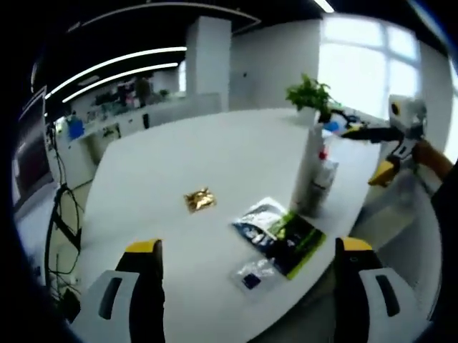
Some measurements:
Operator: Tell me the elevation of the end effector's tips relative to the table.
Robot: About 12.3 cm.
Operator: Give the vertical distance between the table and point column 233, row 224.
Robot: About 0.0 cm.
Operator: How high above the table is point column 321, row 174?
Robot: About 10.5 cm.
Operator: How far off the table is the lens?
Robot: About 23.5 cm.
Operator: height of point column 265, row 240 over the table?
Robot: About 0.0 cm.
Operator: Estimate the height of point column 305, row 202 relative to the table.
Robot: About 3.7 cm.
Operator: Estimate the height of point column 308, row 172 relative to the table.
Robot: About 10.5 cm.
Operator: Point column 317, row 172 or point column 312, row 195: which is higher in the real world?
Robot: Point column 317, row 172.
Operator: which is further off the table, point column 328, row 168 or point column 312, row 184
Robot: Point column 328, row 168.
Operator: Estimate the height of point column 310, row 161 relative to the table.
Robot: About 12.7 cm.
